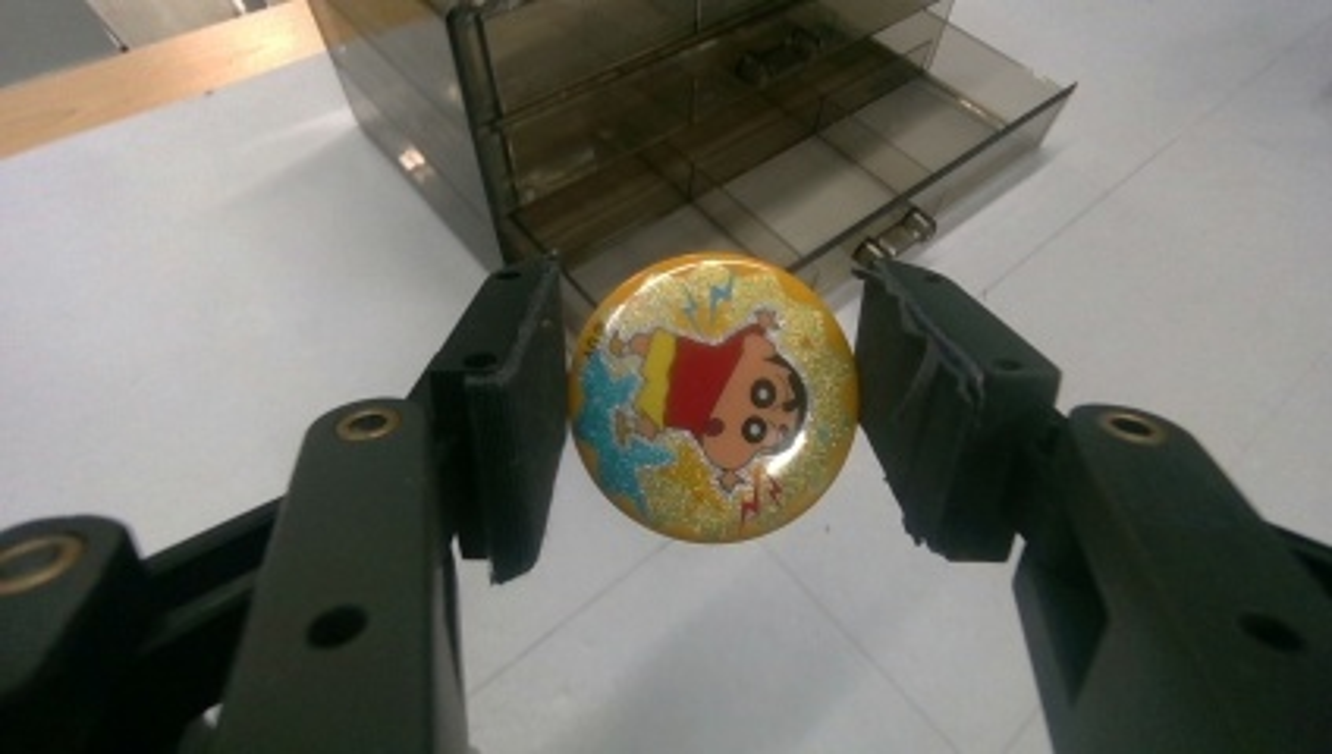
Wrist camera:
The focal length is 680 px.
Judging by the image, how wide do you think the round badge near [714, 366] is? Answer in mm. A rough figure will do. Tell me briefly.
Width-wise, the round badge near [714, 366] comes in at 42 millimetres.
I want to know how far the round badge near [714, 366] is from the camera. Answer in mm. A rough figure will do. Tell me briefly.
The camera sees the round badge near [714, 366] at a depth of 97 millimetres.
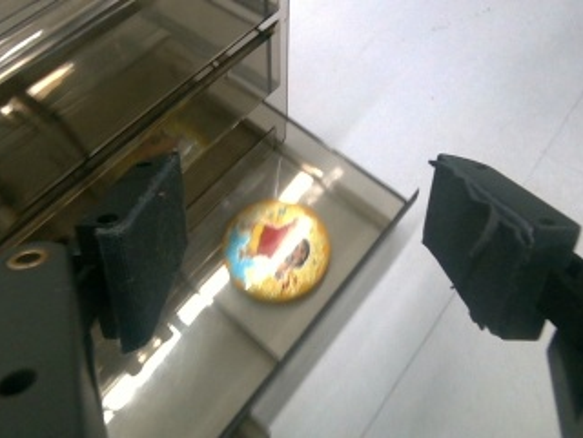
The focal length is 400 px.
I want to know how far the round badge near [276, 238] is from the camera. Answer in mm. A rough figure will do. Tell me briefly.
The camera sees the round badge near [276, 238] at a depth of 164 millimetres.
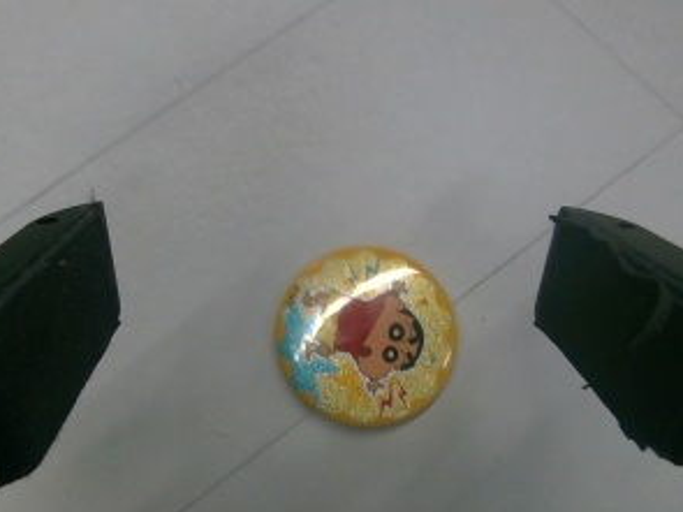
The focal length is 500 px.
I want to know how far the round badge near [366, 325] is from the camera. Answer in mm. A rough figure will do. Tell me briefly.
The camera sees the round badge near [366, 325] at a depth of 123 millimetres.
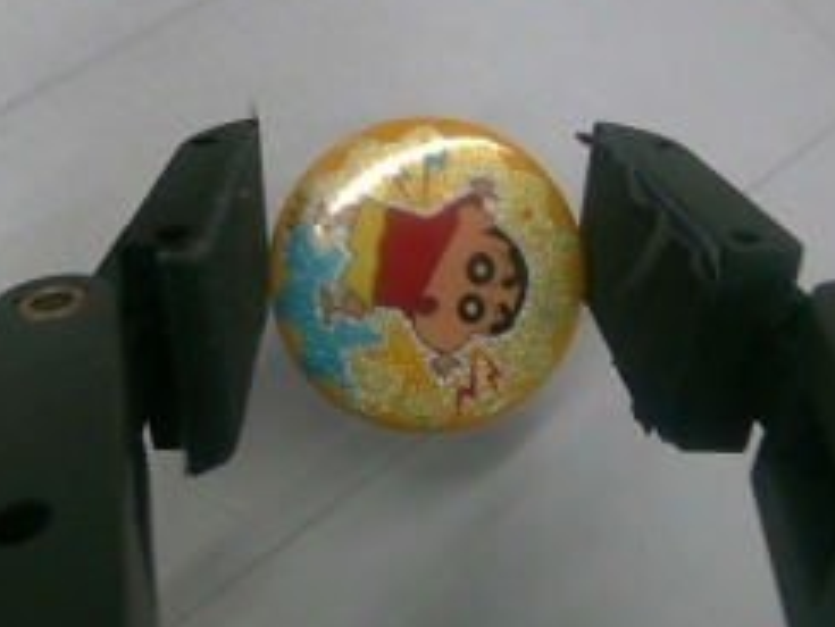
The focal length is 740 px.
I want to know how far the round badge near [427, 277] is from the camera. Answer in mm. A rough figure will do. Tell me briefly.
The camera sees the round badge near [427, 277] at a depth of 95 millimetres.
